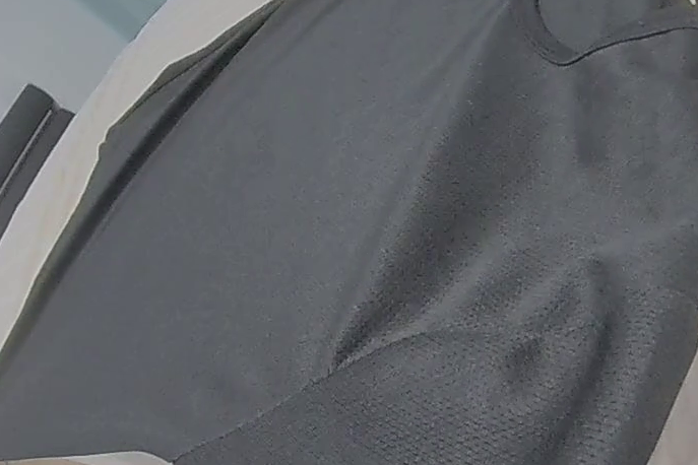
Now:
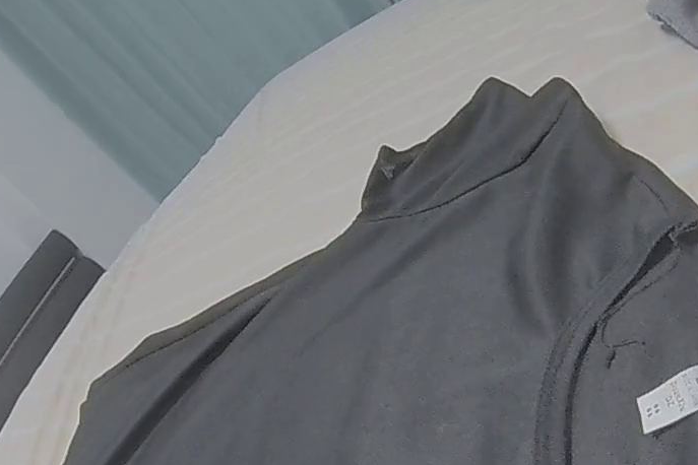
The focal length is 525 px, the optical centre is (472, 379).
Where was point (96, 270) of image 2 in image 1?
[70, 115]
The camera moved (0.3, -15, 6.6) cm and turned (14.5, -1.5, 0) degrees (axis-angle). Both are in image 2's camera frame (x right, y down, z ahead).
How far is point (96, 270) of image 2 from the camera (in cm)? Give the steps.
Same point in image 1: (70, 115)
Lens distortion: too large to triangulate
Depth by eye ≈ 203.1 cm
